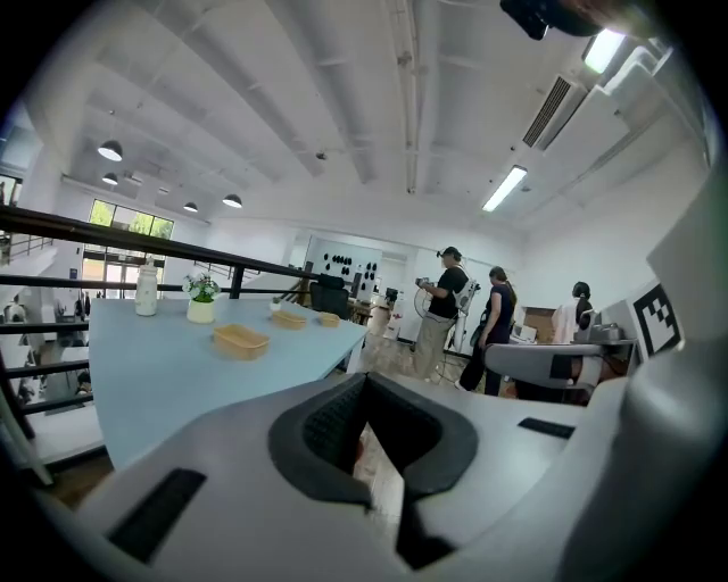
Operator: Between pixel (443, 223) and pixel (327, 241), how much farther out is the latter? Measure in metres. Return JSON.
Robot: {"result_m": 2.45}
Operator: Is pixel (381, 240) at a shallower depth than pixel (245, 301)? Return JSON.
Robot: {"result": false}
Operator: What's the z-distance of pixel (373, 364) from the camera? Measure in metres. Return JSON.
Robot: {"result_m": 2.36}
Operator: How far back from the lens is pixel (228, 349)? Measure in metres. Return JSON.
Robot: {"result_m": 0.41}
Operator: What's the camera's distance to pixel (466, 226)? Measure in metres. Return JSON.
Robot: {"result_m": 3.58}
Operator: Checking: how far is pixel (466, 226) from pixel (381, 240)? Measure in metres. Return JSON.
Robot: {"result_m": 2.08}
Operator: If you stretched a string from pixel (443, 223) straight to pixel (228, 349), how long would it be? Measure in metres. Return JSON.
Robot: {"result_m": 4.33}
